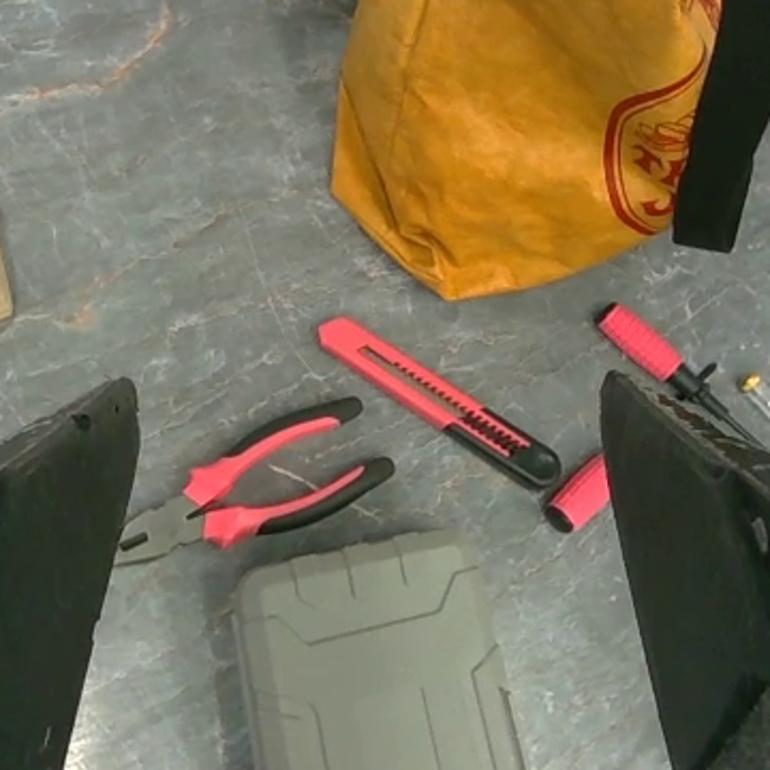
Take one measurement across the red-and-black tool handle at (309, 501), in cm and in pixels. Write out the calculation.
Physical size ≈ 10.3 cm
Edges: (203, 537), (390, 475)
Size in the image = √((390 − 203)² + (537 − 475)²) = 197 px
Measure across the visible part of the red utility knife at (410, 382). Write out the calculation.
Physical size ≈ 15.9 cm
Edges: (324, 325), (557, 481)
Size in the image = √((557 − 324)² + (481 − 325)²) = 280 px
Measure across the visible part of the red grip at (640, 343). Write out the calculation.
Physical size ≈ 5.4 cm
Edges: (605, 312), (673, 371)
Size in the image = √((673 − 605)² + (371 − 312)²) = 90 px
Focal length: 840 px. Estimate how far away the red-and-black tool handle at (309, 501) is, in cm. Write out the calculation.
Depth = focal length × physical size / size in the image = 840 × 10.3 / 197 = 43.9 cm
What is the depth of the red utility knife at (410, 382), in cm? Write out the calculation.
Depth = focal length × physical size / size in the image = 840 × 15.9 / 280 = 47.7 cm
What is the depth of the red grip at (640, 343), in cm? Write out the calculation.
Depth = focal length × physical size / size in the image = 840 × 5.4 / 90 = 50.4 cm
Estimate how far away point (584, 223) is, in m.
0.470
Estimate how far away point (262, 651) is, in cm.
38.0
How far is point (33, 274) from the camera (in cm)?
46.9
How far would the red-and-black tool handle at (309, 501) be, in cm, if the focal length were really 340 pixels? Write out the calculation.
Depth = focal length × physical size / size in the image = 340 × 10.3 / 197 = 17.8 cm
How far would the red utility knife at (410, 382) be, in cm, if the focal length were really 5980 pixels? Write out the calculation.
Depth = focal length × physical size / size in the image = 5980 × 15.9 / 280 = 339.6 cm
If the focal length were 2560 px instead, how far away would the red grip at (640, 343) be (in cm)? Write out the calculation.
Depth = focal length × physical size / size in the image = 2560 × 5.4 / 90 = 153.6 cm
